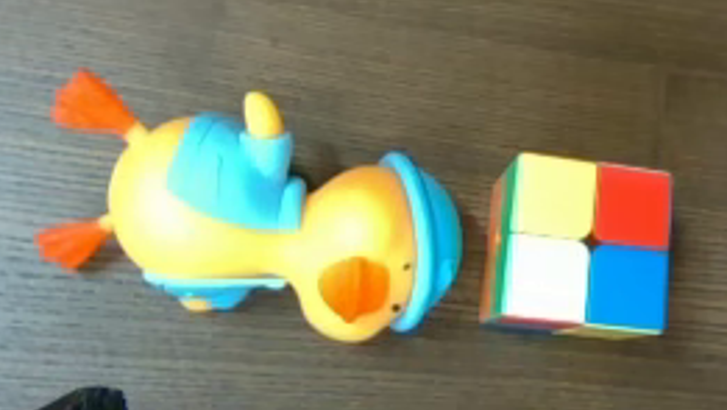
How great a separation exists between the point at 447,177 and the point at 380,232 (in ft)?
0.205

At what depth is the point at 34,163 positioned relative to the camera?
12.65 inches

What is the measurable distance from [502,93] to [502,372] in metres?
0.098

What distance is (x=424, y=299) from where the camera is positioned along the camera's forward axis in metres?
0.275

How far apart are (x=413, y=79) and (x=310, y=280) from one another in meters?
0.091

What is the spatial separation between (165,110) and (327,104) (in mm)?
53

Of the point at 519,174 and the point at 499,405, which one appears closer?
the point at 519,174

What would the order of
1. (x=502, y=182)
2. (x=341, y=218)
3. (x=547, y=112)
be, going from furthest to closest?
1. (x=547, y=112)
2. (x=502, y=182)
3. (x=341, y=218)

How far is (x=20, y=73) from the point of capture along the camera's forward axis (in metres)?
0.327

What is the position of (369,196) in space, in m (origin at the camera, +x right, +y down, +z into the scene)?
(0.003, -0.003, 0.269)

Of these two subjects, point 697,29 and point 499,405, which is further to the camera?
point 697,29

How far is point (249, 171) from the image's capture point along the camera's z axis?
27.2 cm

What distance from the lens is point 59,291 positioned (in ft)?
1.029

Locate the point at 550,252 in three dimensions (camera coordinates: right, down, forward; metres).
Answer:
(0.055, 0.014, 0.266)

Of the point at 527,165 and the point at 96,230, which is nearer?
the point at 527,165

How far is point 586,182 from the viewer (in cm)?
27.0

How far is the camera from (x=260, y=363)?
12.20 inches

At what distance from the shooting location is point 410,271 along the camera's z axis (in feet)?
0.886

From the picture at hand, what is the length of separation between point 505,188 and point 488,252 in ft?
0.091

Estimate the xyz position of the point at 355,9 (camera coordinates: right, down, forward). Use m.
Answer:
(-0.002, -0.071, 0.332)

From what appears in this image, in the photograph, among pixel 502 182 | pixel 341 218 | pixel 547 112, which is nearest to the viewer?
pixel 341 218

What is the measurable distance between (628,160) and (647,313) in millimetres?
78

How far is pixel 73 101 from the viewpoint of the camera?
276mm
